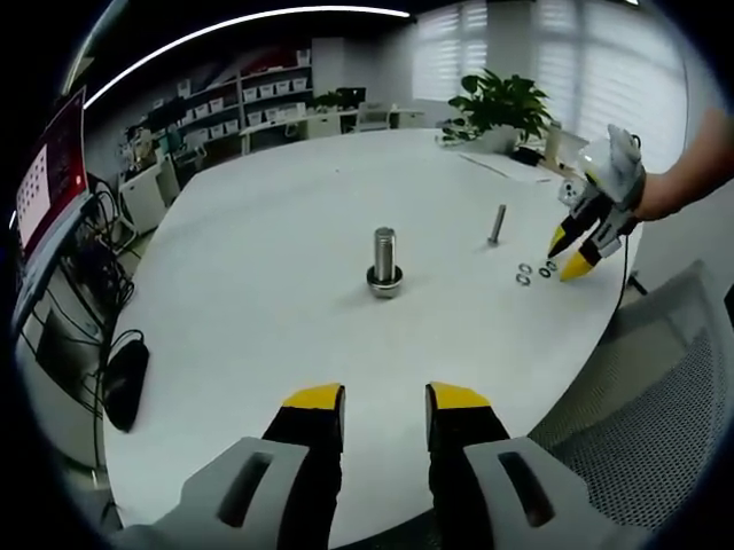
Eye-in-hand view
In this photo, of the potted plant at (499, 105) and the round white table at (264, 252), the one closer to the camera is the round white table.
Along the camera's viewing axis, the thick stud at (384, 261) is 22.3 cm out.
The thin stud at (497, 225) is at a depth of 29.3 cm.
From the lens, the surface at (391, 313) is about 23.0 cm away.
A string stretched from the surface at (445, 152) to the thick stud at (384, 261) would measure 66.8 cm.
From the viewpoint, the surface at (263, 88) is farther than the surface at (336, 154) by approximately 249.0 cm.
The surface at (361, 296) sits 24.7 cm from the camera.
